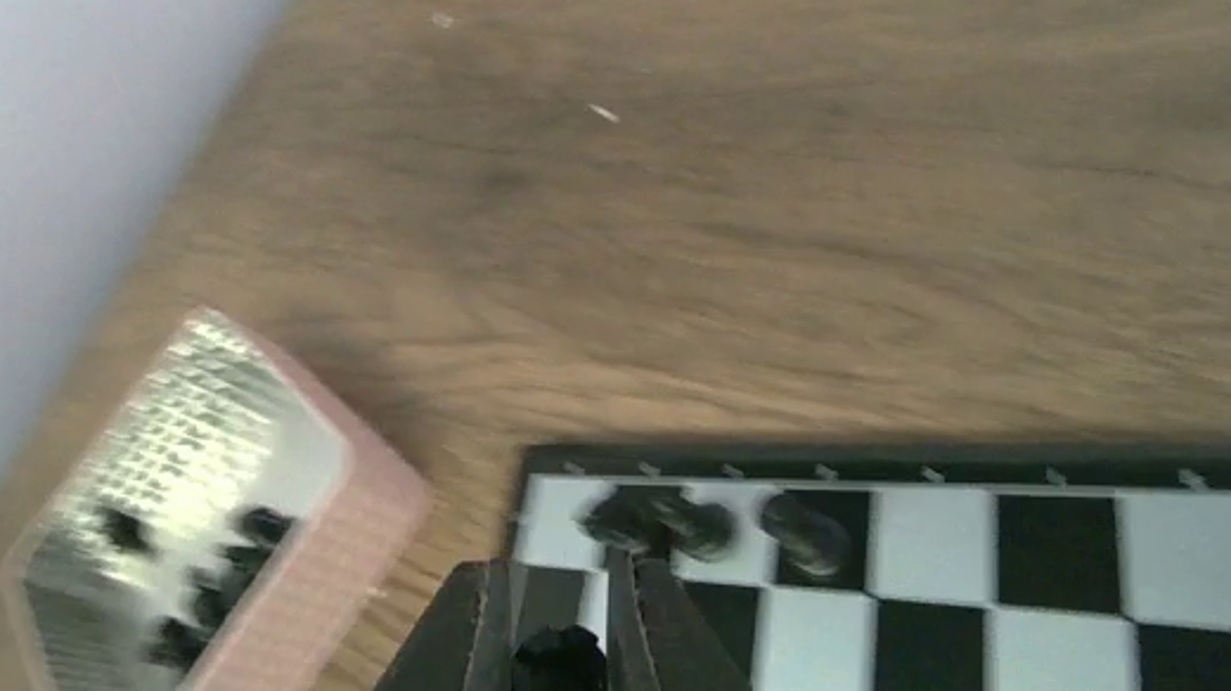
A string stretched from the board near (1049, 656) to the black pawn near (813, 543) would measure 6.4 centimeters.
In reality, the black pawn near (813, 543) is 1.7 centimeters wide.
